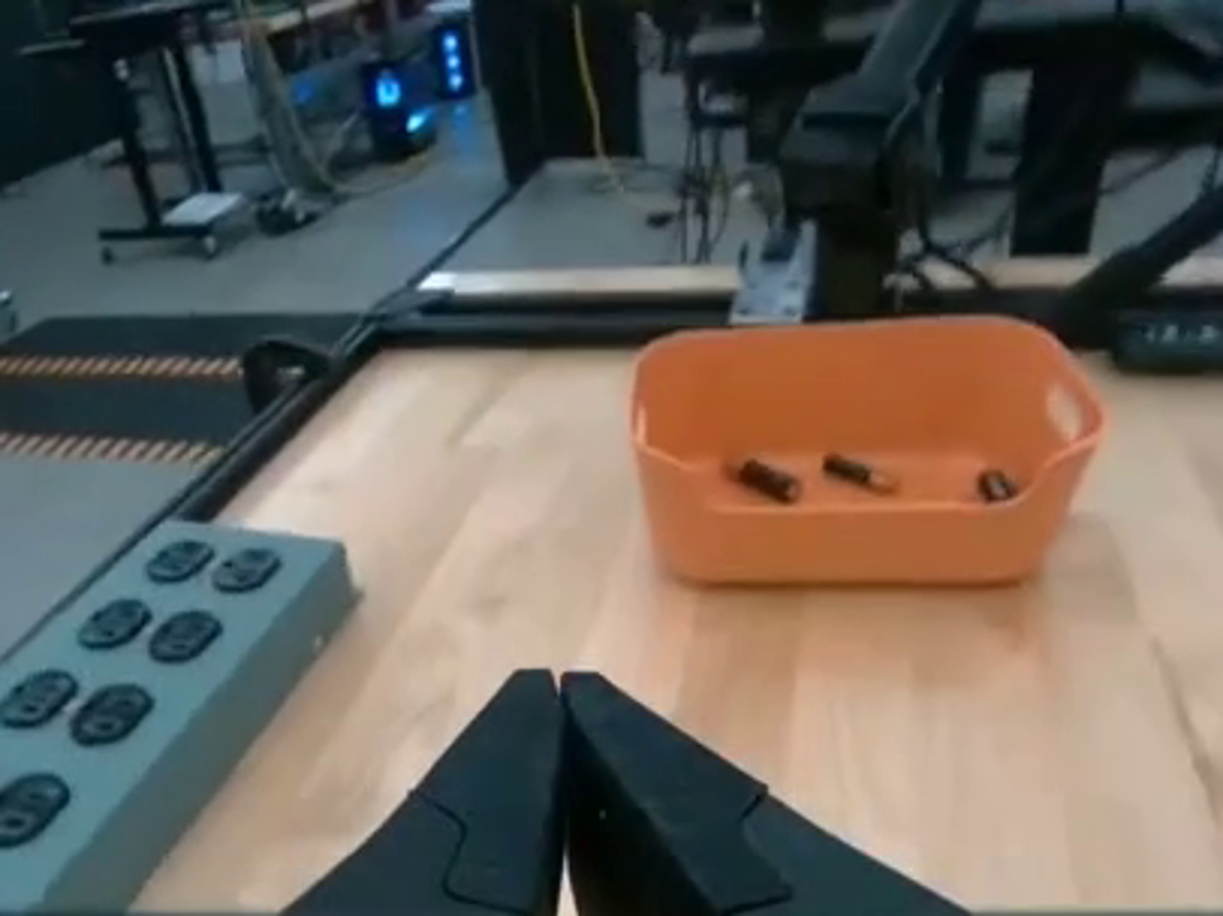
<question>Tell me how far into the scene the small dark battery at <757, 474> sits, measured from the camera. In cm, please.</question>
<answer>Looks like 52.5 cm.</answer>
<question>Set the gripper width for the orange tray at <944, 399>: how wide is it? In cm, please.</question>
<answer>It's about 18.3 cm across.</answer>
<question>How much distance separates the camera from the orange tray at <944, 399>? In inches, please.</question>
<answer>The depth is 19.9 in.</answer>
